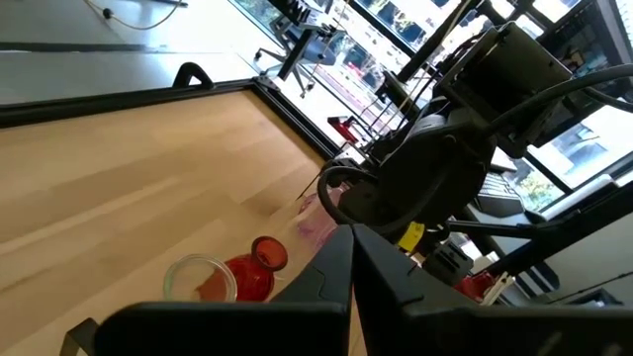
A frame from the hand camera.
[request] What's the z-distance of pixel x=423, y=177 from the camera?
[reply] 22.8 cm
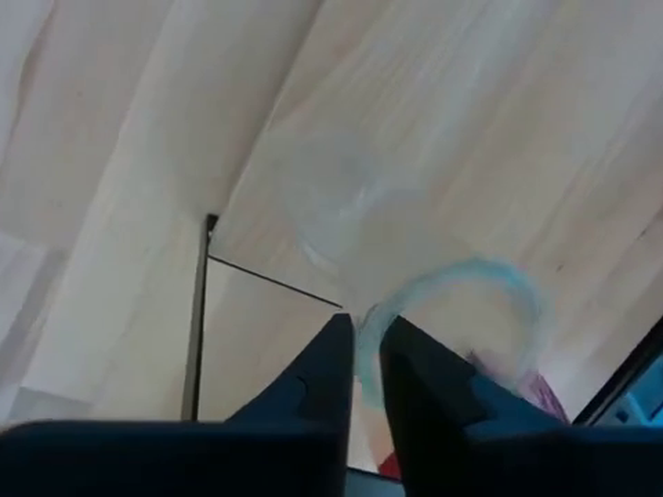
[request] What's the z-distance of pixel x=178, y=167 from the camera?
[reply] 26.1 cm
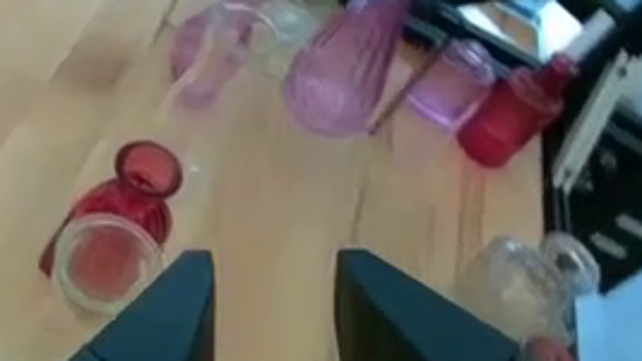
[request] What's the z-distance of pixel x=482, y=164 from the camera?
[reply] 81.1 cm
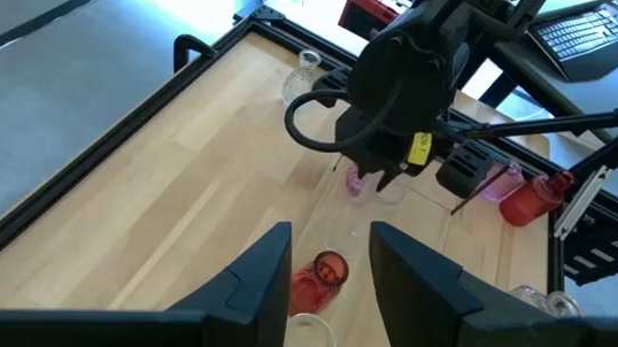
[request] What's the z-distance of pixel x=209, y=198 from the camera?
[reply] 54.9 cm
